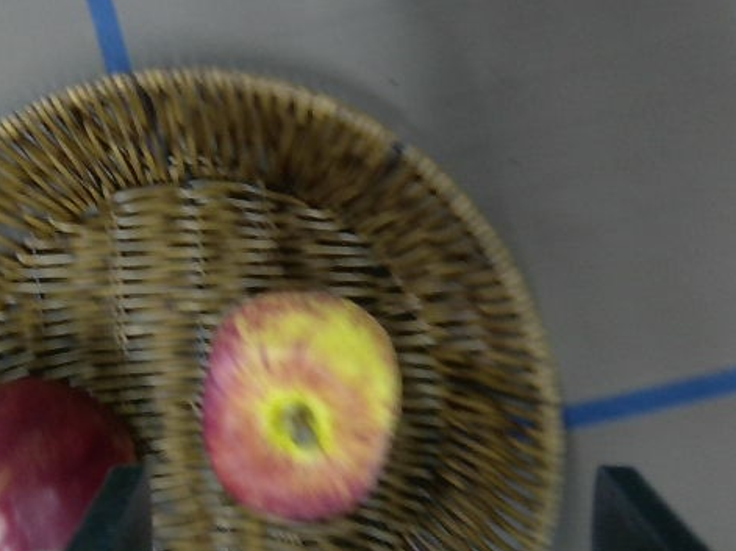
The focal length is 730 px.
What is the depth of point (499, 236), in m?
0.300
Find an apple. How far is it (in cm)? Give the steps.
Location: (300, 397)
Edge pixels: (302, 292), (302, 520)
Span in pixels = 520 - 292 = 228 px
Physical span ≈ 7.9 cm
Depth = focal length * physical span / span in pixels = 730 * 7.9 / 228 = 25.3 cm
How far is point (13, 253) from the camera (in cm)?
29.7
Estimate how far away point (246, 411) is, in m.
0.251
